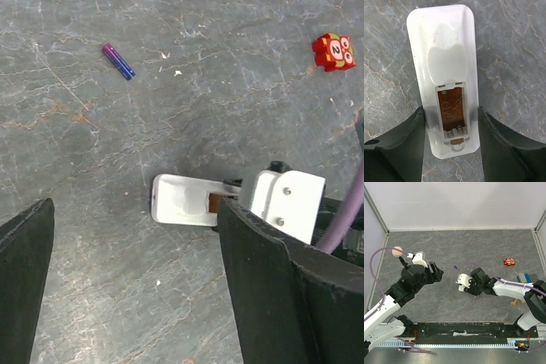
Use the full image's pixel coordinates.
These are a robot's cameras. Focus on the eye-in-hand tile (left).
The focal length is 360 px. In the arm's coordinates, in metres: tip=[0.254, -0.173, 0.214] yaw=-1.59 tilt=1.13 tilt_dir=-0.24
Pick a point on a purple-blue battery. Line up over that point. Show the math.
Purple-blue battery: at (118, 61)
Where the gripper would land: (40, 225)
Gap right in the picture: about 0.069 m
Gap up in the picture: about 0.171 m
Picture right, in the arm's axes = (cos(yaw), sin(yaw)) = (cos(-1.59), sin(-1.59)) = (-0.019, -1.000)
Picture up, in the arm's axes = (-sin(yaw), cos(yaw)) = (1.000, -0.019)
Move = gap right * picture right + gap up * picture up = 0.069 * (-0.019, -1.000) + 0.171 * (1.000, -0.019) = (0.170, -0.072) m
Goal = tip + move = (0.254, -0.173) + (0.170, -0.072) = (0.424, -0.245) m
Distance to move = sqrt(0.170^2 + (-0.072)^2) = 0.185 m
Lined up to begin with (within 0.02 m)? 0.185 >= 0.02, so no
